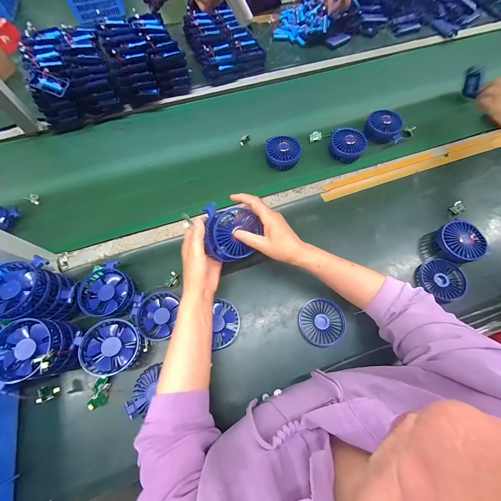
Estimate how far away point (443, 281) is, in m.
0.479
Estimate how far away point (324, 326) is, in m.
0.457
